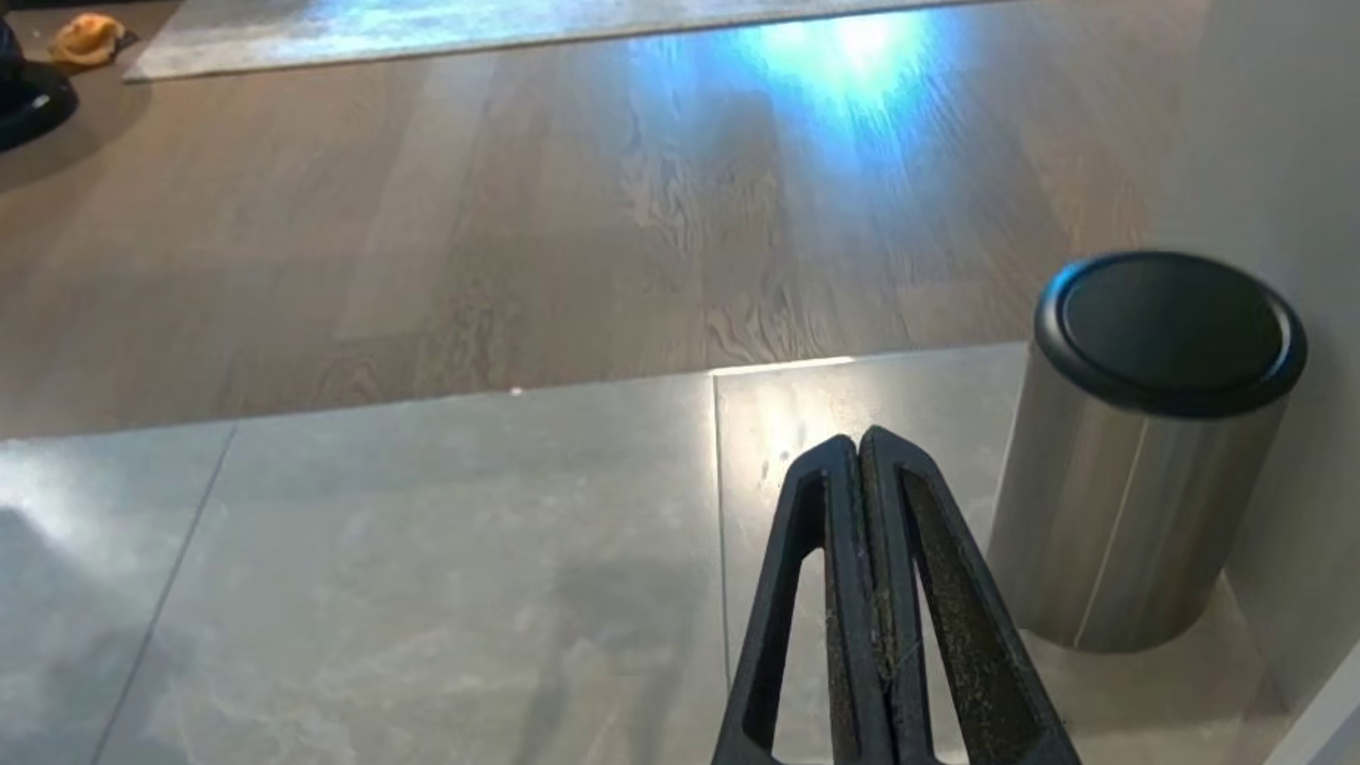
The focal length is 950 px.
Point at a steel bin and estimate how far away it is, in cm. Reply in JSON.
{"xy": [1142, 455], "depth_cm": 70.3}
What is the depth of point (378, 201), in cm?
141.5
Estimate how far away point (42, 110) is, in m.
1.58
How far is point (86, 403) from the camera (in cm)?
115.5
